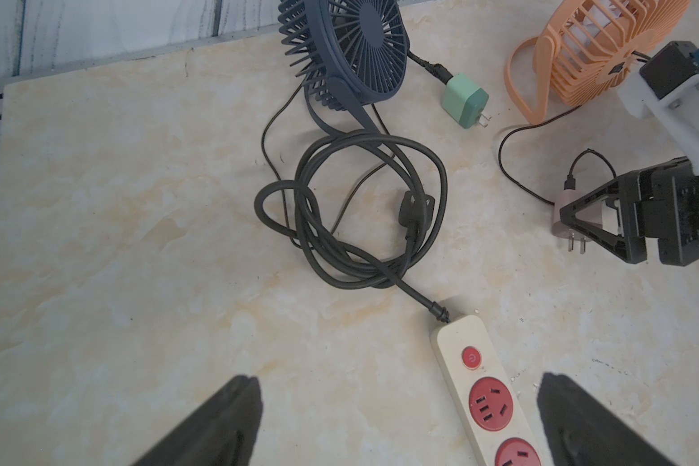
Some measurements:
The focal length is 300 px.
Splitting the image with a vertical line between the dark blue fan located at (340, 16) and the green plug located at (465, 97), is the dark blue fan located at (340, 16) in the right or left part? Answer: Left
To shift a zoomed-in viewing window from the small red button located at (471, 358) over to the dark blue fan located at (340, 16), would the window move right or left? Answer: Left
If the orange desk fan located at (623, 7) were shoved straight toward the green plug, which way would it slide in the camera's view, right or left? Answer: Left
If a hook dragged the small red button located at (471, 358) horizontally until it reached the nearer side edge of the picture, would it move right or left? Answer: Right
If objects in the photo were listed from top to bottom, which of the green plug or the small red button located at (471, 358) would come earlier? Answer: The green plug
